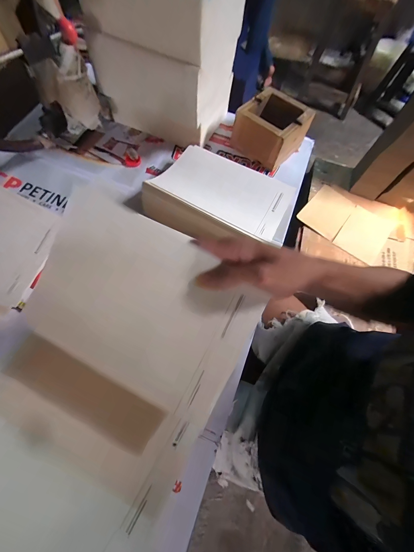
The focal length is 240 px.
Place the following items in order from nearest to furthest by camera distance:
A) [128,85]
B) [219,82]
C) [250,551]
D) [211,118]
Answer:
[128,85] < [219,82] < [211,118] < [250,551]

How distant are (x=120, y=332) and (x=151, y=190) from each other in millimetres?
253

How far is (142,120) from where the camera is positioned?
0.518 meters

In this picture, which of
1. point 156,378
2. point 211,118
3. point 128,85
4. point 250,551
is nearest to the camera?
point 156,378

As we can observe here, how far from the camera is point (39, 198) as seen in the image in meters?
0.455

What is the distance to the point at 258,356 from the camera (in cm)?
51.8

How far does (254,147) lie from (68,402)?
0.538 metres

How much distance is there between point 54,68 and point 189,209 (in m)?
0.316

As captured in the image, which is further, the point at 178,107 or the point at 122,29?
the point at 178,107

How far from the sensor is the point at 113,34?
384 millimetres

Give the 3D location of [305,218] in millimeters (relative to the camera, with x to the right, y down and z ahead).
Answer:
(528, -310, 1285)

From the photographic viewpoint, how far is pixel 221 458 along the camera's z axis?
45.0 centimetres

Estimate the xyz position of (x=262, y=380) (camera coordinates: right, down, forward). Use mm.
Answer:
(106, 201, 462)

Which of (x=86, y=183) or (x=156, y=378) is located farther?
(x=86, y=183)

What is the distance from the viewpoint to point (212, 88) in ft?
1.863

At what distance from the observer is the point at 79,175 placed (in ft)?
1.556

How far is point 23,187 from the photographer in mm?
459

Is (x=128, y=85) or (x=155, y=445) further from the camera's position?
(x=128, y=85)

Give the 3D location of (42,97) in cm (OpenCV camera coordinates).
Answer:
(-29.3, -31.8, 42.9)

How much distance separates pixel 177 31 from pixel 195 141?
197 mm

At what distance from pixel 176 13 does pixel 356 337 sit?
562mm

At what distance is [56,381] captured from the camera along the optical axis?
0.867 feet

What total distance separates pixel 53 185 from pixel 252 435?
58.8 cm
